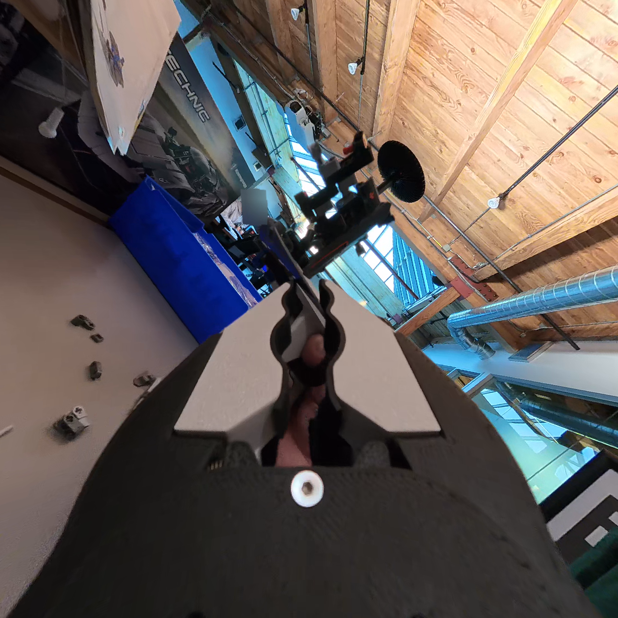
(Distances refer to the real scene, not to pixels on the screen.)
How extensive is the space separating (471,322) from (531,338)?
0.964 m

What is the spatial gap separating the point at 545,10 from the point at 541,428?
4446mm

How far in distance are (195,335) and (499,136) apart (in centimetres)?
350.7

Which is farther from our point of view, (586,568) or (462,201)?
(462,201)

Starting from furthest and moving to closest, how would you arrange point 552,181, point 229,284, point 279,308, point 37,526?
point 552,181, point 229,284, point 37,526, point 279,308

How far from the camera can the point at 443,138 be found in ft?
10.325

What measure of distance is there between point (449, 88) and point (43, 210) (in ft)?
12.084

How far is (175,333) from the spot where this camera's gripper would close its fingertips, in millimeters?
303

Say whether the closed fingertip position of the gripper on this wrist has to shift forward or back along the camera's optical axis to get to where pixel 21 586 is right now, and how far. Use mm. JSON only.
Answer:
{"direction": "back", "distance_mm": 37}

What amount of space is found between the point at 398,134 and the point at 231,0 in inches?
155.08

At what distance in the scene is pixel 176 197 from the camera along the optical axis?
517 millimetres

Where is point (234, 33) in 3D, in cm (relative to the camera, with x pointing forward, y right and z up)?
(491.4, -140.6, 521.9)

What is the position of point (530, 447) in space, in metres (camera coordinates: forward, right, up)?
(2.665, 2.278, -1.421)

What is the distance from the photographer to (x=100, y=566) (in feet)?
0.132

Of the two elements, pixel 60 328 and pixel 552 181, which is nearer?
pixel 60 328

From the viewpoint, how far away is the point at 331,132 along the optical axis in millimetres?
4646

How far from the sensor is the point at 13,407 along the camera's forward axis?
0.155 meters

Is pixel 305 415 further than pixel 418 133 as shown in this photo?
No

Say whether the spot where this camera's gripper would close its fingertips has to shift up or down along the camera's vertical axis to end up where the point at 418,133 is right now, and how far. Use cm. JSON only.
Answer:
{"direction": "up", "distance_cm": 230.0}

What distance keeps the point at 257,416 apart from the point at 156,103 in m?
0.497

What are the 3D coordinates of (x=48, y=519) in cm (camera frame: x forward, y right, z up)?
(13.7, -13.7, -11.1)

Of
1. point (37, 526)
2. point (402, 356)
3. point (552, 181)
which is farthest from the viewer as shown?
point (552, 181)

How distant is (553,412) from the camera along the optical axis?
3353 millimetres

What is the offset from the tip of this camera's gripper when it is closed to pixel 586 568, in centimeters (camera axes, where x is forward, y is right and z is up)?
(3.7, 20.2, -20.5)

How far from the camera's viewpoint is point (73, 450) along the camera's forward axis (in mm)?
167

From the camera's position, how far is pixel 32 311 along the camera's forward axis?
20.9 cm

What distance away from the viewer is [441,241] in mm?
4221
